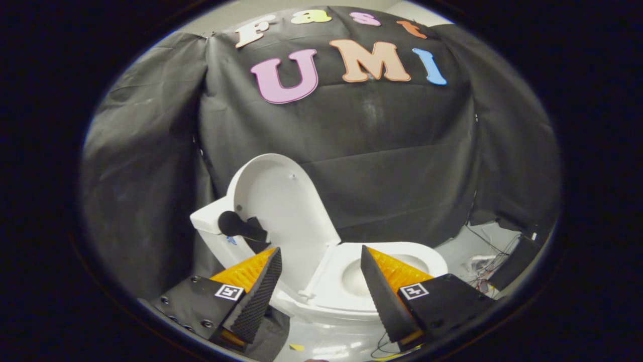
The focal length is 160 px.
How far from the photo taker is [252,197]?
13.26 inches

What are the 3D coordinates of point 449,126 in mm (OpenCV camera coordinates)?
(692, -389, 666)

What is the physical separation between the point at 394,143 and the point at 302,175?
0.472 m

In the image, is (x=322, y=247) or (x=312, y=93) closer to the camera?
(x=322, y=247)

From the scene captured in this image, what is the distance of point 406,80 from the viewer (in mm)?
553

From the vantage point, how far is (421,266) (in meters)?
0.383

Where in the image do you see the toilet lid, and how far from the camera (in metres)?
(281, 201), 0.439 metres

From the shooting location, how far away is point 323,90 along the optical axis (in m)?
0.589

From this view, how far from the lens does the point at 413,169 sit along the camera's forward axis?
28.86 inches

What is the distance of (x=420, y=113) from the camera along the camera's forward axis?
2.083ft

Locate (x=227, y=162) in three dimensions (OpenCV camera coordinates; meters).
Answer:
(-0.462, -0.135, 0.669)

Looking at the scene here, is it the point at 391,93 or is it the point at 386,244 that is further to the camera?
the point at 391,93

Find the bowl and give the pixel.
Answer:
[359,281]

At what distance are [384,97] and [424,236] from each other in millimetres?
862

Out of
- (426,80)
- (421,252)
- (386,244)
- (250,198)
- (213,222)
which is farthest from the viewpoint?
(426,80)

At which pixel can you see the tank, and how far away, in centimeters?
[208,221], 23.7 centimeters

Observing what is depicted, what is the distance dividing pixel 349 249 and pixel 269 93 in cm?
79.8

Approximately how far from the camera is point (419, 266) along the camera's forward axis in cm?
39.5

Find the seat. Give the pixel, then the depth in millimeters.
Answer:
(402, 251), 444 millimeters

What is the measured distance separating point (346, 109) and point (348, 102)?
0.039 metres

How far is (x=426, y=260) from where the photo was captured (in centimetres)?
36.7
